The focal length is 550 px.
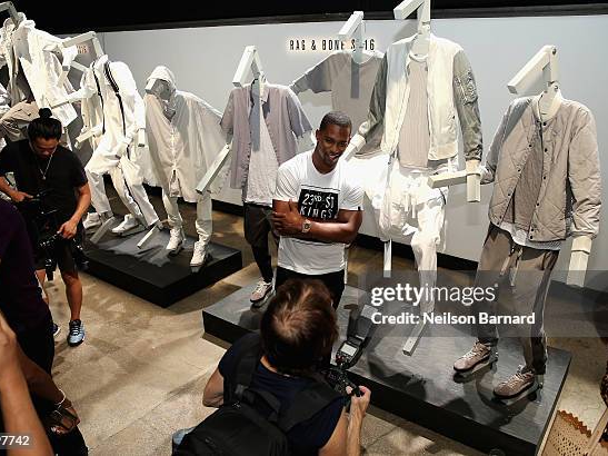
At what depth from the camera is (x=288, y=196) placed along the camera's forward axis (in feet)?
8.88

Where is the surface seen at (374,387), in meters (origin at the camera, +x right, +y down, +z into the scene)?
(0.40, 0.91, 3.12)

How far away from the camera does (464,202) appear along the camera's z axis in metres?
4.51

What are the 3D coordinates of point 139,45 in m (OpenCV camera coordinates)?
(-1.86, -2.07, 6.15)

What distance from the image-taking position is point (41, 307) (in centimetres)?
230

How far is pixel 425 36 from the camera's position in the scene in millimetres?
2829

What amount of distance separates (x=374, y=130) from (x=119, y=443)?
2258 mm

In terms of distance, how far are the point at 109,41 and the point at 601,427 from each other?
20.8 feet

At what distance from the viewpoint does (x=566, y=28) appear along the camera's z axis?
3627mm

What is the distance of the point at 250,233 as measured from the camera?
12.7ft

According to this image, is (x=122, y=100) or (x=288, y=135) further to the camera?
(x=122, y=100)

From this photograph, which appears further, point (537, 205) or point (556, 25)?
point (556, 25)

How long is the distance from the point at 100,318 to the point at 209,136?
5.47 feet

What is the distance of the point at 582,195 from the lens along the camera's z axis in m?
2.41

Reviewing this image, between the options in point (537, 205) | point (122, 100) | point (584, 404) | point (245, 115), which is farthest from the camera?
point (122, 100)

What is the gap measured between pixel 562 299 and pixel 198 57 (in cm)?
420

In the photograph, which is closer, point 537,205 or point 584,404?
point 537,205

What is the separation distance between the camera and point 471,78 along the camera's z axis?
9.32 feet

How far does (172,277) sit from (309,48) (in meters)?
2.28

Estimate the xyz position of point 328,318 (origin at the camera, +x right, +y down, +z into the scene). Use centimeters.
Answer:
(7, 25, 153)

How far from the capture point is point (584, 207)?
2.42m

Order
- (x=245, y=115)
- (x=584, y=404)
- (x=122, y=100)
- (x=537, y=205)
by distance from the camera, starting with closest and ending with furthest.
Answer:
(x=537, y=205) < (x=584, y=404) < (x=245, y=115) < (x=122, y=100)

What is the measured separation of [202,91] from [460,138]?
9.61 feet
